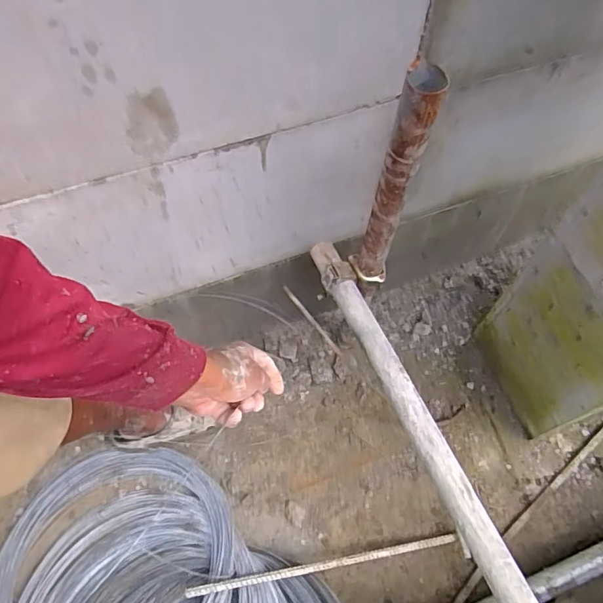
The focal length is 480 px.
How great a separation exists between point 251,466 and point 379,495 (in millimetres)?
308

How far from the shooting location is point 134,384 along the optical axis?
41.9 cm

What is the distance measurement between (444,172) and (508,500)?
0.766m

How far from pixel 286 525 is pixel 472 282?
2.682 feet

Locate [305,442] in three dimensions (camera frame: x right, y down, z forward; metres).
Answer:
(0.010, 0.340, 1.146)

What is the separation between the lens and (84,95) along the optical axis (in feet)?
1.898

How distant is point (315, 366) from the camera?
1.248 meters

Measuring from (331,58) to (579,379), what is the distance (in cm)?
74.7

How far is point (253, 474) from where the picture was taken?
1.115 m

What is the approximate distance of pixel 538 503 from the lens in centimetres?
109.7

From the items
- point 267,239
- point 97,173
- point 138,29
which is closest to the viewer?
point 138,29

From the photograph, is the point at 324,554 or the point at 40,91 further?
the point at 324,554

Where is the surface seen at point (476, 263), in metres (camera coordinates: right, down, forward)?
(0.507, -0.111, 1.382)

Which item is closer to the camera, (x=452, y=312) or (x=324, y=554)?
(x=324, y=554)

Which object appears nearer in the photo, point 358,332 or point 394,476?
point 358,332

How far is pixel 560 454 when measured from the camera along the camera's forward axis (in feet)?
3.781

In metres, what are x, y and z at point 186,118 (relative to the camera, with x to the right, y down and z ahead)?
(-0.158, -0.251, 0.655)

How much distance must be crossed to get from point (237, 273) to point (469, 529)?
2.058 ft

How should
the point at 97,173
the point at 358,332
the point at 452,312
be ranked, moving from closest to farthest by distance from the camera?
the point at 97,173 → the point at 358,332 → the point at 452,312

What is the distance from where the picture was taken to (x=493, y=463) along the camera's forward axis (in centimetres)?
113.6

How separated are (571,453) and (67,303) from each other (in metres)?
1.200

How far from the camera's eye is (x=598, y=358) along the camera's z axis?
85.6cm

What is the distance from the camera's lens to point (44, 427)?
694mm
